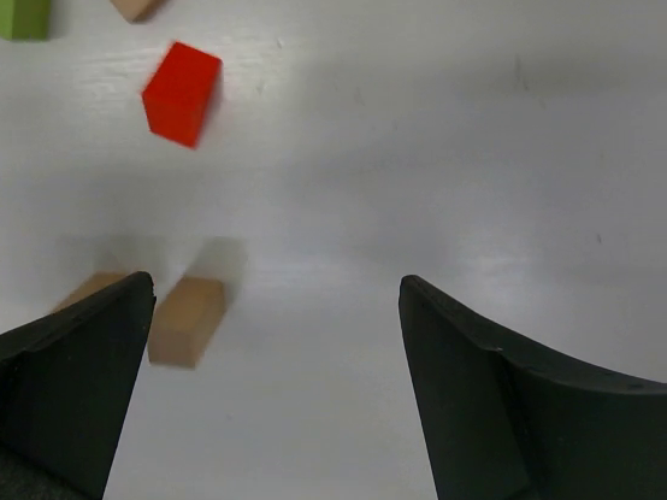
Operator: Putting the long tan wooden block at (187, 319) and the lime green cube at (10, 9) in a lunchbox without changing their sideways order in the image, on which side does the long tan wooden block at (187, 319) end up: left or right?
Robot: right
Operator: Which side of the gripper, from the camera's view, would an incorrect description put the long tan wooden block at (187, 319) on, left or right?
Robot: right
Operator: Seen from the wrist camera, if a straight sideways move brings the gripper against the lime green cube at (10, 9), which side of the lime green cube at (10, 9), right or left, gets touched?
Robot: right
